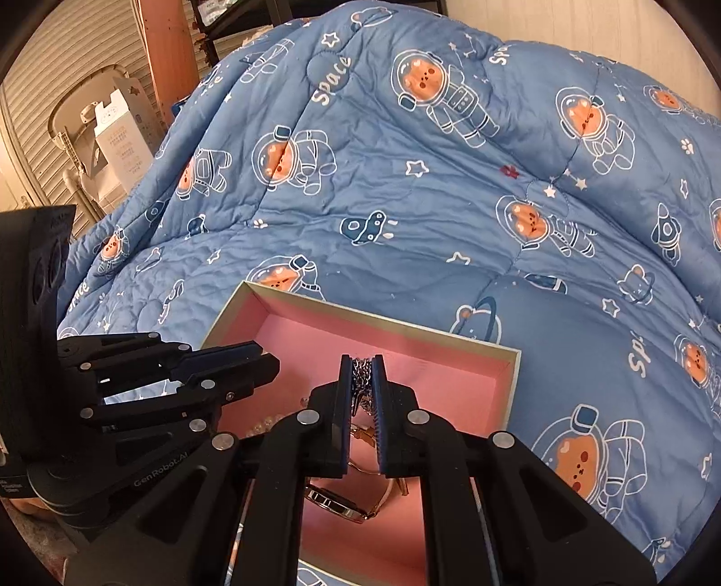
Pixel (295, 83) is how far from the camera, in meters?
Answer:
0.248
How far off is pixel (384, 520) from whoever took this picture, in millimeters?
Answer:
128
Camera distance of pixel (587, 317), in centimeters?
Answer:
15.5
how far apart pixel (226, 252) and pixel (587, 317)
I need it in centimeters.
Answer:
36.4
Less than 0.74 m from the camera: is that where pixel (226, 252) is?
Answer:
Yes
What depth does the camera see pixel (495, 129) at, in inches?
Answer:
9.2
